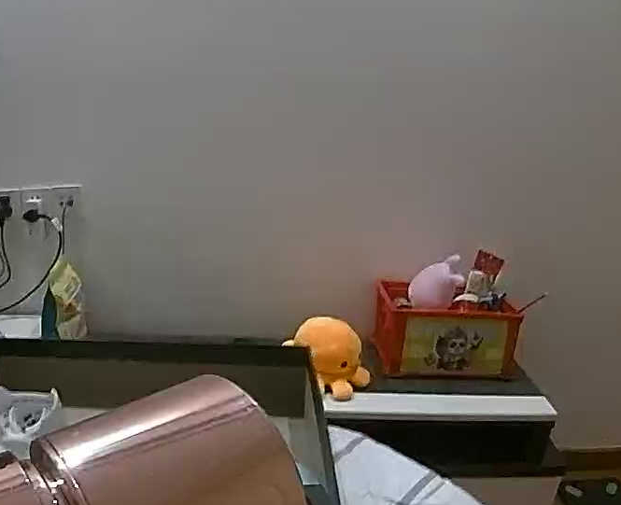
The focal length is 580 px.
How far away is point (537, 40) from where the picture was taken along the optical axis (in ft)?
4.384

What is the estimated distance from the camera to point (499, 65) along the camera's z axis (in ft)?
4.408

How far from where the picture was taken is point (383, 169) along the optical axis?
4.508 ft

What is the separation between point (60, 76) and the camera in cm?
125.3

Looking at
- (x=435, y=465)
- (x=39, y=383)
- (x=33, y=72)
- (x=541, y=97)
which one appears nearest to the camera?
(x=39, y=383)

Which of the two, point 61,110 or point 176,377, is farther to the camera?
point 61,110

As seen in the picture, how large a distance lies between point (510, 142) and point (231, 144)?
697 millimetres

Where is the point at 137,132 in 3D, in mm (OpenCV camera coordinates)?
(-393, -292, 1303)

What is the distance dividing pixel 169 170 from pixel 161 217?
0.381ft

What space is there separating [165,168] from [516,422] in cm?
96.6

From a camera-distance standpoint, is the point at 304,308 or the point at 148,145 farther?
the point at 304,308

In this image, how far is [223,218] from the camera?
1.366 metres

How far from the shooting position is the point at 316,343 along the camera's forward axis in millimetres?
1151

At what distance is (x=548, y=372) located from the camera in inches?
60.25

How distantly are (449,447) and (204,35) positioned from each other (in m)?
1.045

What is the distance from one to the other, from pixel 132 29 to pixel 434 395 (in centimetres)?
105.3

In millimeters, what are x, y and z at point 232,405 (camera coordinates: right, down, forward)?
(-13, 27, 100)

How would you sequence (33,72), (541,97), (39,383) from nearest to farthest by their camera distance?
(39,383), (33,72), (541,97)

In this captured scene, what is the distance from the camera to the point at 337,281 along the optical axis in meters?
1.421

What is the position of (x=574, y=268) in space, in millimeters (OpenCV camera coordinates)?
(739, 13, 1473)

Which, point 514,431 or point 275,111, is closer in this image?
point 514,431

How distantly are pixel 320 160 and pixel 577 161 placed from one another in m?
0.700

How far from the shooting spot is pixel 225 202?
1358mm
